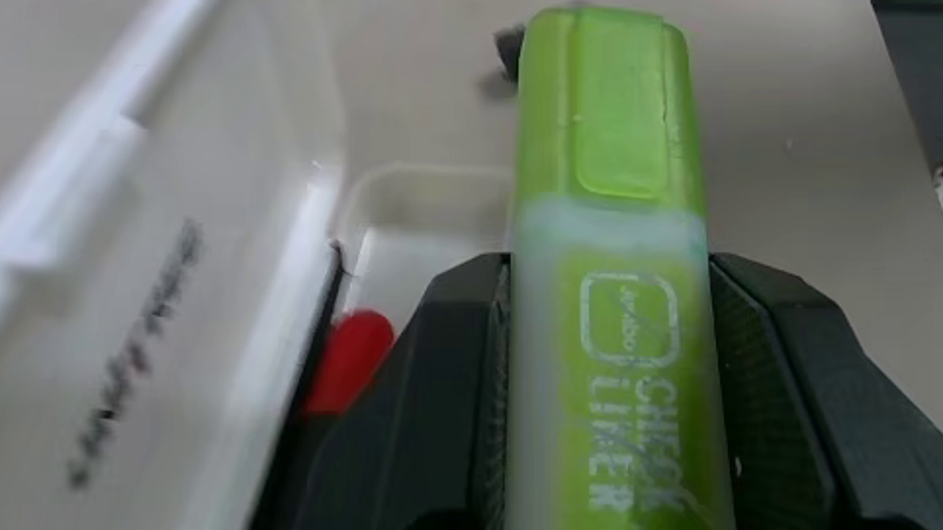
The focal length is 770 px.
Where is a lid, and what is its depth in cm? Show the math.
Location: (607, 114)
Endpoints: (519, 106), (693, 110)
Size in pixels = √((693 − 519)² + (110 − 106)²) = 174 px
True size ≈ 2.4 cm
Distance from the camera = focal length × true size / size in pixels = 770 × 2.4 / 174 = 10.6 cm
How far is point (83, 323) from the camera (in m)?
0.117
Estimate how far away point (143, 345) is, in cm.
13.5
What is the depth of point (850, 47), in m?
0.289
